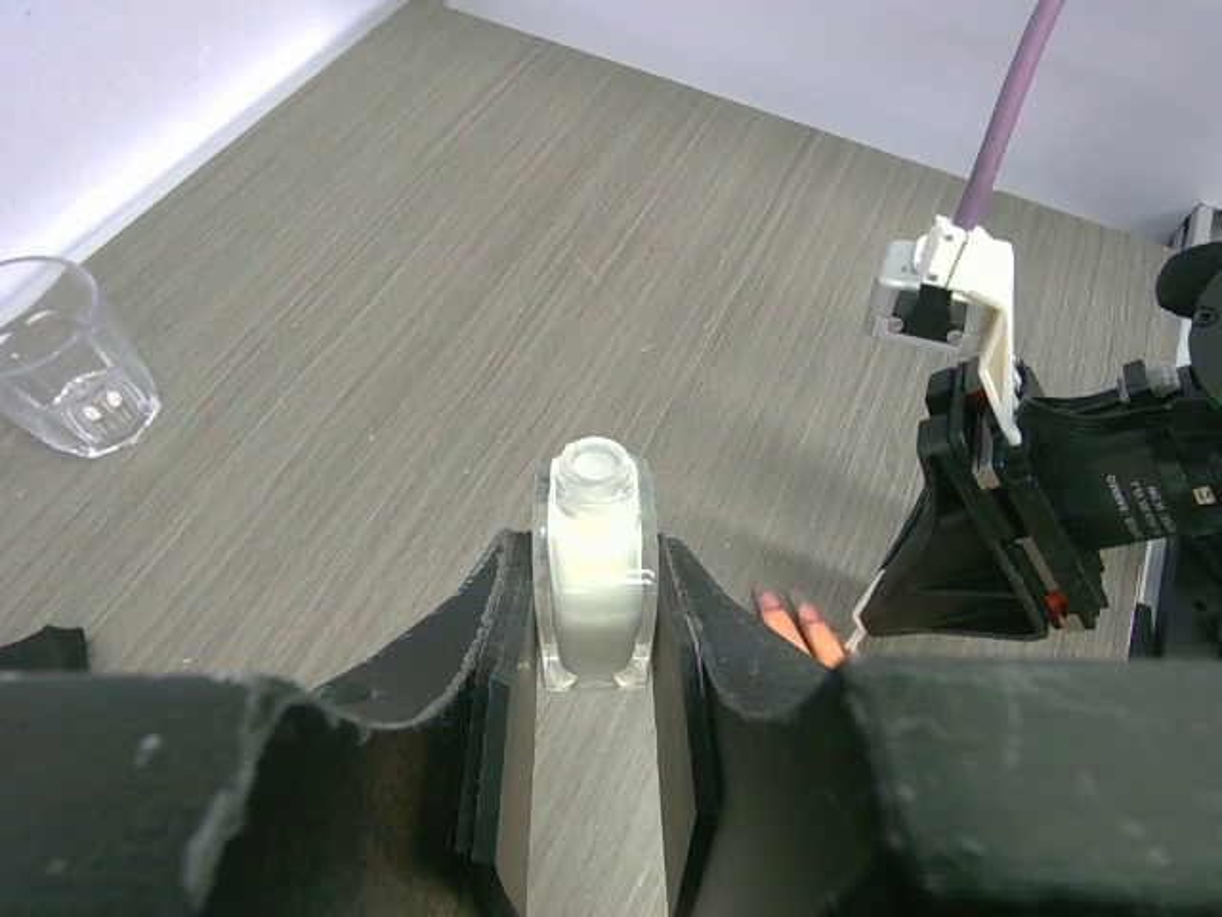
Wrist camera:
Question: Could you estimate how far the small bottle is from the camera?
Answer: 11.8 cm

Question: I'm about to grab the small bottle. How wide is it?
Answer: 1.9 cm

